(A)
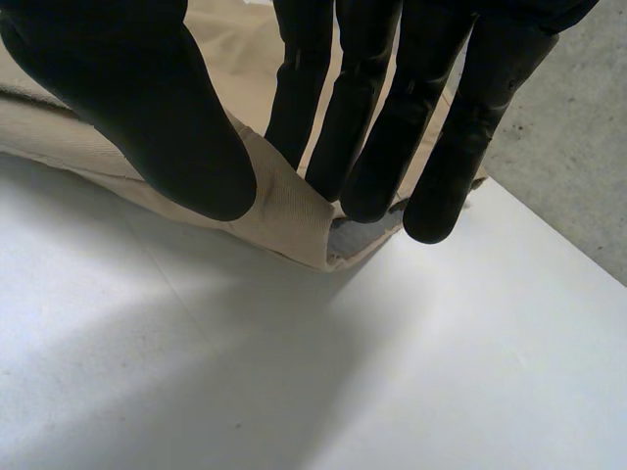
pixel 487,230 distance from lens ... 451 mm
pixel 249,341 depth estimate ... 240 mm
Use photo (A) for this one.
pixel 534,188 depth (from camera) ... 551 mm
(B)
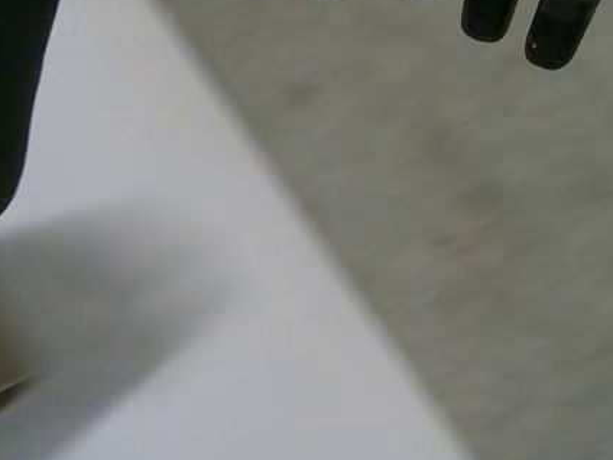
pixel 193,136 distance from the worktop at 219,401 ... 226 mm
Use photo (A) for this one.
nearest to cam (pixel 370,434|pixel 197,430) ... pixel 197,430
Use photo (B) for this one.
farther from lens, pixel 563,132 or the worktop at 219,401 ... pixel 563,132
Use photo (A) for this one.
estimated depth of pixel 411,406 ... 255 mm
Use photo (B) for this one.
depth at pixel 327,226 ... 589 mm
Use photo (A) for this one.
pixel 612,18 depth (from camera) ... 464 mm
